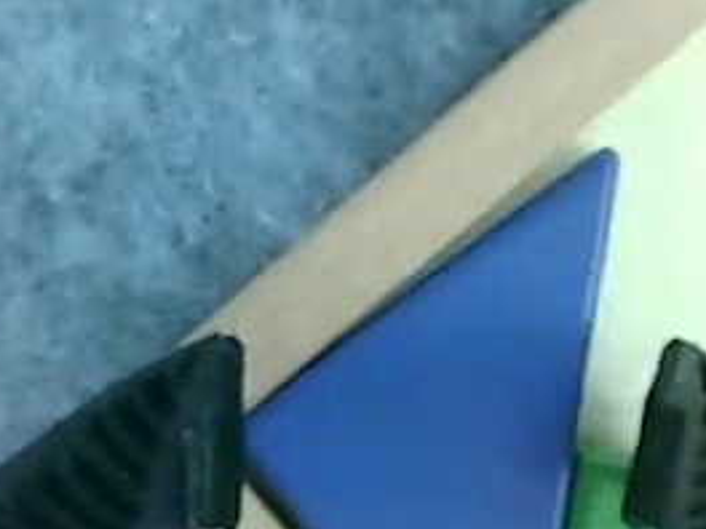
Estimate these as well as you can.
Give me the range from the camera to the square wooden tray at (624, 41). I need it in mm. 119 mm from the camera.
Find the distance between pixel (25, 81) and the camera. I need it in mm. Somewhere near 127 mm.
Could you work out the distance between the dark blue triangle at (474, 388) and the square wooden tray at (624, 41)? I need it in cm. Somewhere around 3.8 cm.
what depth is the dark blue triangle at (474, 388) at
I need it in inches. It's roughly 4.9 in from the lens.
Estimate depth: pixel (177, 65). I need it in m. 0.127 m or so.
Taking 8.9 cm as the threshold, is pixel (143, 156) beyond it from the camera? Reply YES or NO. YES
